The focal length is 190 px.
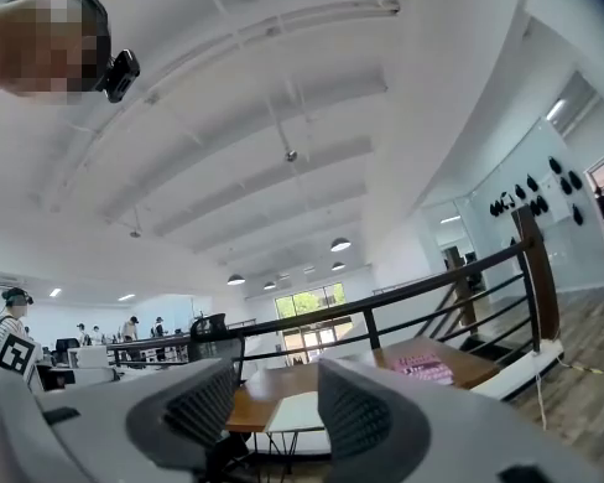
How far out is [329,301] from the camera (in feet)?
19.544

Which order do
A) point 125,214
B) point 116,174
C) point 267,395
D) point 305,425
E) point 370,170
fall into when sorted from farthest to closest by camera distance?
point 370,170
point 125,214
point 116,174
point 267,395
point 305,425

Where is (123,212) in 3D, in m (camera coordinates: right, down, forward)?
(-3.453, -0.709, 2.719)

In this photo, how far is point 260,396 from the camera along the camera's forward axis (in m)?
0.597

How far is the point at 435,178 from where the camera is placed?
2.394 meters

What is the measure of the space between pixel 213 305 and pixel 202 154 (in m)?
4.428

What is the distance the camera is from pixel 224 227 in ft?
15.873

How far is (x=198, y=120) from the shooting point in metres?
2.186

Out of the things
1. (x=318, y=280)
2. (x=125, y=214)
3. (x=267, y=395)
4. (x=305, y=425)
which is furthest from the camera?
(x=318, y=280)

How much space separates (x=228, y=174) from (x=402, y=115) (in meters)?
3.085

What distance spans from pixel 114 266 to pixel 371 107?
6.489 meters

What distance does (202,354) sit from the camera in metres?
1.006

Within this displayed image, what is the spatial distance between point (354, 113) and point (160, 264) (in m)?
5.662

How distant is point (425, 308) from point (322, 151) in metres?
3.243

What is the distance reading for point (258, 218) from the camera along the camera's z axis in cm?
507.3

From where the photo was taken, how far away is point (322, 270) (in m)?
6.435

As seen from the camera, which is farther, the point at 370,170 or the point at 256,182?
the point at 370,170

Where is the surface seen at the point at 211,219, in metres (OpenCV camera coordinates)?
(-2.284, -0.599, 4.415)

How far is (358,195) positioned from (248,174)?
2973 mm

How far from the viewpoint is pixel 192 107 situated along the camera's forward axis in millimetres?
1969

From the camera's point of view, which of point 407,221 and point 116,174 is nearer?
point 116,174

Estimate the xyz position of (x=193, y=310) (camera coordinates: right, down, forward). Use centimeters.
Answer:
(-343.1, 214.3, 505.1)
